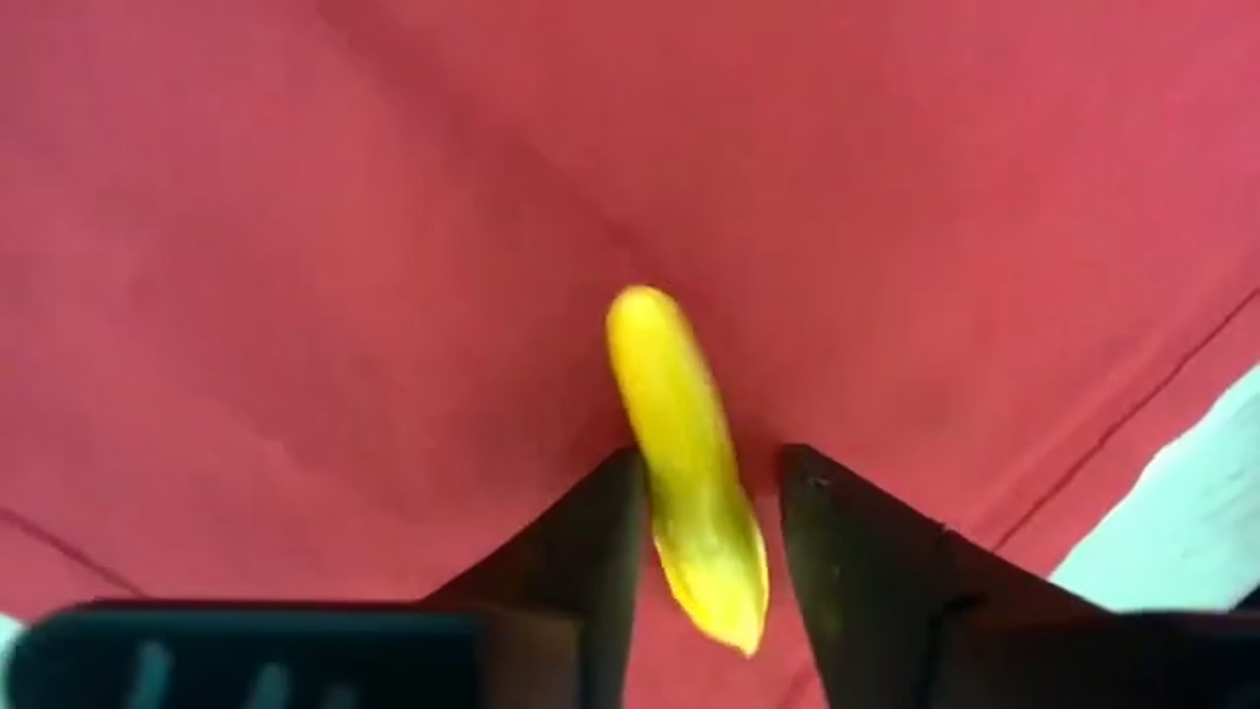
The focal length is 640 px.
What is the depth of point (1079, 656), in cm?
4.0
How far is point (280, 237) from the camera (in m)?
0.09
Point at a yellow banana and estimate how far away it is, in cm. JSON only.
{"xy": [705, 534], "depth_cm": 9.9}
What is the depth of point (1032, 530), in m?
0.12
